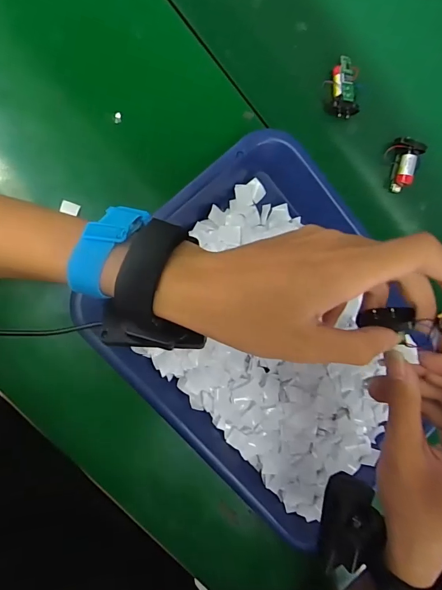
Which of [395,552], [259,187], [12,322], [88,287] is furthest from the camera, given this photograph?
[259,187]

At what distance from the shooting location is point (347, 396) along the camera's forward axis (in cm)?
39.3

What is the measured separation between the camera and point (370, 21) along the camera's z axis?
19.65 inches

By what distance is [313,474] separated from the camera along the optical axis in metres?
0.386

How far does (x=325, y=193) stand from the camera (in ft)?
1.151

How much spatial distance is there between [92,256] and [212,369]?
0.176m

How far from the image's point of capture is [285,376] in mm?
380

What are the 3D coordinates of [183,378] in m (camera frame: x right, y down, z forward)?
(-0.034, 0.077, 0.360)

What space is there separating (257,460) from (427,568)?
160 mm

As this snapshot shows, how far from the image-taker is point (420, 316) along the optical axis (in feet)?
0.740

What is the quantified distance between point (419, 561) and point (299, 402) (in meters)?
0.154

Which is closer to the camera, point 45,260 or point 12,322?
point 45,260

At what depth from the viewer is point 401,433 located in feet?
0.779

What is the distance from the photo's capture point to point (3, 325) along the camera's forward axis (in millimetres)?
340

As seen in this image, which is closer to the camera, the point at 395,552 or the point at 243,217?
the point at 395,552

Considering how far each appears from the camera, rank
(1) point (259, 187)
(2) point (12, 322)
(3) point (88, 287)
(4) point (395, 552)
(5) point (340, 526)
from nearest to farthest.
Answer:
(3) point (88, 287)
(4) point (395, 552)
(5) point (340, 526)
(2) point (12, 322)
(1) point (259, 187)

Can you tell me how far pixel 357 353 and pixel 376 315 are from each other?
0.039 meters

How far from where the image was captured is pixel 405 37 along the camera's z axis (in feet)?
1.557

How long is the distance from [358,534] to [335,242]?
0.720ft

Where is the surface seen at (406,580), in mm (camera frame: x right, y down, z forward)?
(119, 183, 253)

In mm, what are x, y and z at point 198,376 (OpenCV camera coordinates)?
(-20, 74, 355)

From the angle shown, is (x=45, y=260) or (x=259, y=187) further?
(x=259, y=187)
